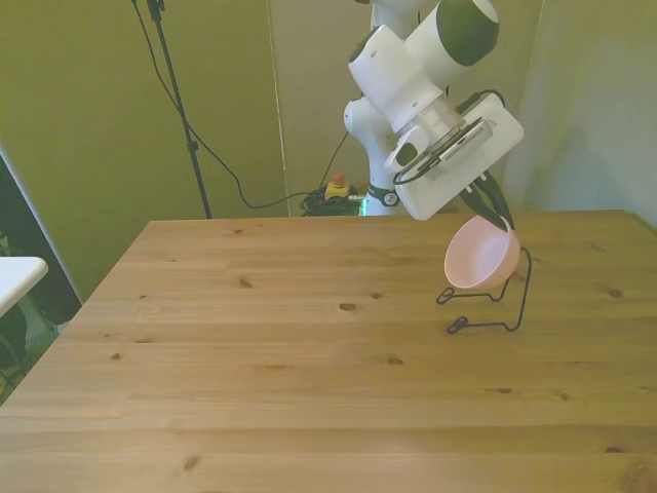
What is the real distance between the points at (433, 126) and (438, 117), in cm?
1.4
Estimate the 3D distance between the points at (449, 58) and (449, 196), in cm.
19.2
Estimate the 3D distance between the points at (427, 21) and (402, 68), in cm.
9.8
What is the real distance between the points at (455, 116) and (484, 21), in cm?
12.3
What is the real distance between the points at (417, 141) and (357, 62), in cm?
13.6
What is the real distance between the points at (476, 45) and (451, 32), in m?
0.039
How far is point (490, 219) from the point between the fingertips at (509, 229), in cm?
3.6
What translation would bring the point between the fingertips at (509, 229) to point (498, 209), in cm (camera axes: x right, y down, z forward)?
-2.3, -3.0, -1.5
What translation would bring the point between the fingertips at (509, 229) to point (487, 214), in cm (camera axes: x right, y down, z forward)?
-4.0, -2.2, -1.4
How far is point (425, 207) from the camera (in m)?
0.593
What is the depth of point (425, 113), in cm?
55.2
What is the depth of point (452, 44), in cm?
55.4
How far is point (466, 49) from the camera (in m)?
0.552
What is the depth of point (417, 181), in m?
0.591
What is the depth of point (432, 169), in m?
0.589
